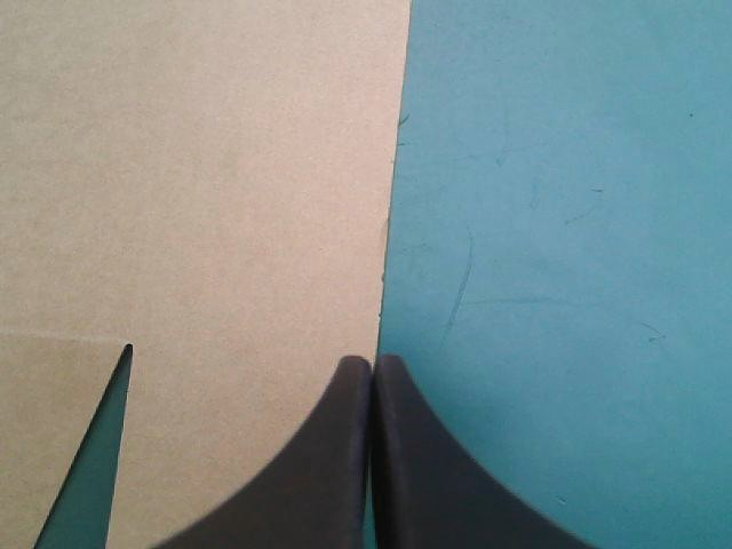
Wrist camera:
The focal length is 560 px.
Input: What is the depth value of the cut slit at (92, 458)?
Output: That's 23 cm.
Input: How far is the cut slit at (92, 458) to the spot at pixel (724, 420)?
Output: approx 25 cm
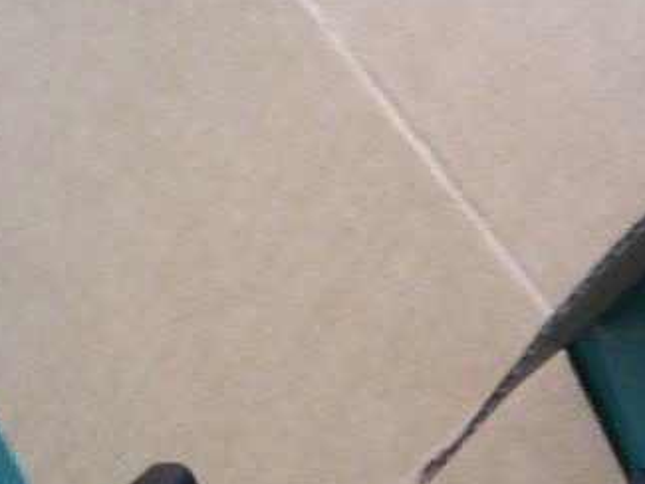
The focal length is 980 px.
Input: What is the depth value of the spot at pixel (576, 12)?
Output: That's 23 cm.
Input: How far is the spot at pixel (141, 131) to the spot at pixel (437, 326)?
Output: approx 14 cm
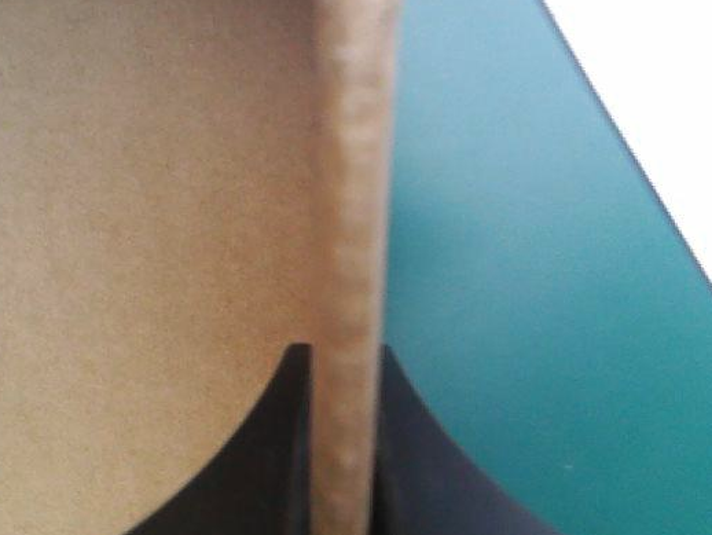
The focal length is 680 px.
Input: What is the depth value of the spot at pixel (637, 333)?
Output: That's 24 cm.
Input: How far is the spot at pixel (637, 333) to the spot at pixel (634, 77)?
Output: approx 9 cm
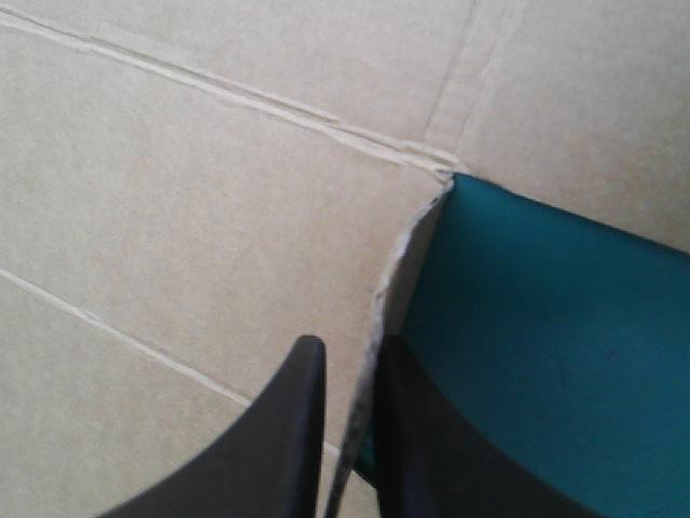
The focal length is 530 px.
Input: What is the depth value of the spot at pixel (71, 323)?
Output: That's 22 cm.
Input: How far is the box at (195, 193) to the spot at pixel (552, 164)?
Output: approx 11 cm
